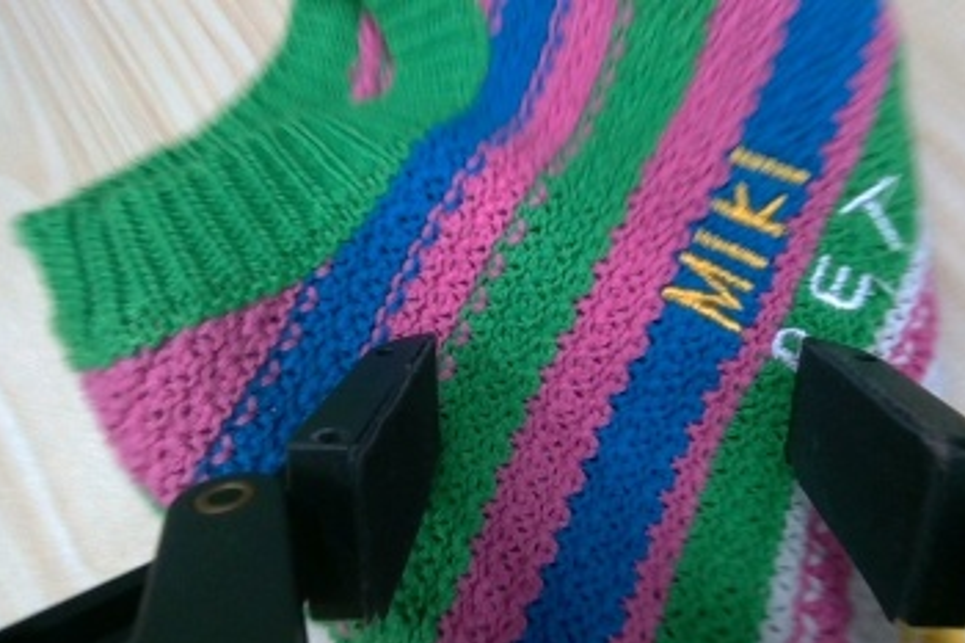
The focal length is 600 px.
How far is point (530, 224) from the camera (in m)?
0.11
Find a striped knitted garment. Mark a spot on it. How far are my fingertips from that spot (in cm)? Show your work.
Where the fingertips would meet: pixel (603, 365), depth: about 11.2 cm
Striped knitted garment: pixel (594, 191), depth: about 11.2 cm
Forward = object depth - fingertip depth = 11.2 - 11.2 = 0.0 cm
Right of the fingertips: about -0.2 cm
Down from the fingertips: about -3.2 cm
Total distance = sqrt(forward^2 + right^2 + down^2) = sqrt(0.0^2 + (-0.2)^2 + (-3.2)^2) = 3.2 cm
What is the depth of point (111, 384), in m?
0.10
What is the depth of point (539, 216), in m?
0.11
